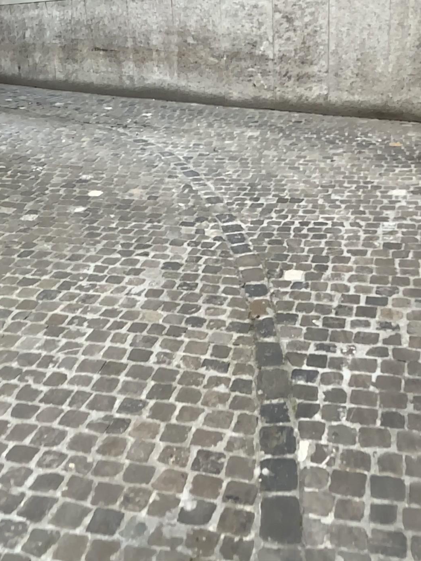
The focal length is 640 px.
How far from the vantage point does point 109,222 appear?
395 cm

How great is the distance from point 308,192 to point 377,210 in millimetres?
558

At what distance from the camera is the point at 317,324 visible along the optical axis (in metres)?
2.76

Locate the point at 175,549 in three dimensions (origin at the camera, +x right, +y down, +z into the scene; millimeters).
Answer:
(-95, 741, 1763)

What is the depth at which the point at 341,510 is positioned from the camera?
183cm

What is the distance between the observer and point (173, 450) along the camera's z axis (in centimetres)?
211

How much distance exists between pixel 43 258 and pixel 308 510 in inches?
86.7

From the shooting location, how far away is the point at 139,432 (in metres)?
2.20

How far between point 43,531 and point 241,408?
78cm

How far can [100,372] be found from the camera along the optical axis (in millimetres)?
2533

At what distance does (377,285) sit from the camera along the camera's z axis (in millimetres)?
3015

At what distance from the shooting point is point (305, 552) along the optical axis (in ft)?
5.65

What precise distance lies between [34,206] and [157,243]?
109 centimetres

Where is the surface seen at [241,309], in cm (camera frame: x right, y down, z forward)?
(14, 13, 292)

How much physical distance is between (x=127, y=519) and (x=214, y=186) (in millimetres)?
2955

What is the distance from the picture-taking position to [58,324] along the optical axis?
288cm

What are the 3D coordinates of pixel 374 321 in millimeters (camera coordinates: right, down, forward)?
(712, 178, 2737)

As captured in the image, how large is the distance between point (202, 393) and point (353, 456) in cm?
62
